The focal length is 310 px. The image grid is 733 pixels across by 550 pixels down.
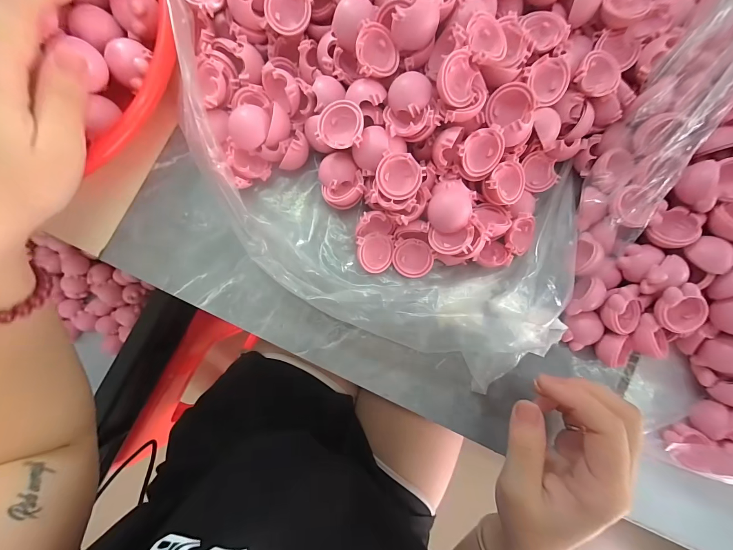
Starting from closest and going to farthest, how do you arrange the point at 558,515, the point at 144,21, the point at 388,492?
1. the point at 558,515
2. the point at 144,21
3. the point at 388,492

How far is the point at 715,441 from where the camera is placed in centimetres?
23.7

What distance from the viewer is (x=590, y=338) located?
9.39 inches

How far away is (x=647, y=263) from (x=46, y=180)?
1.246ft

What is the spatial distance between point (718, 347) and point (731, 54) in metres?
0.20

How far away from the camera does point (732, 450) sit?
0.758ft

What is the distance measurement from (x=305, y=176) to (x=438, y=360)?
0.576ft

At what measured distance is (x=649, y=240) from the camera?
0.724ft

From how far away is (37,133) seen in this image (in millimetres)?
163

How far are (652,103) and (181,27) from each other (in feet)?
1.02

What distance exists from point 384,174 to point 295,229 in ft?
0.25

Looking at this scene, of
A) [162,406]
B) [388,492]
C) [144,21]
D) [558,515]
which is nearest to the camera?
[558,515]

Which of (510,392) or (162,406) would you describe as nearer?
(510,392)

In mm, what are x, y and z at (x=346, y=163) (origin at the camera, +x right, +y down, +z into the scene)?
(-14, -77, 215)

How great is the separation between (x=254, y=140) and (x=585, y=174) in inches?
9.66

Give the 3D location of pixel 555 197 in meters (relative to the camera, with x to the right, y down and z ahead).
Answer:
(0.144, -0.059, 0.235)

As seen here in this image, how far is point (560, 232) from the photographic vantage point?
0.23m

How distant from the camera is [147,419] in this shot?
497mm

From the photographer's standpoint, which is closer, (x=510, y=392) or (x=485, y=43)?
(x=485, y=43)

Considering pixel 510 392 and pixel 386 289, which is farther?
pixel 510 392

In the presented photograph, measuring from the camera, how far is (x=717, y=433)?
0.24 metres

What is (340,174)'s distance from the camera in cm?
21.5

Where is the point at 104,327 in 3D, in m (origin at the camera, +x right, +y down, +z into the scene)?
(-0.393, 0.079, 0.463)
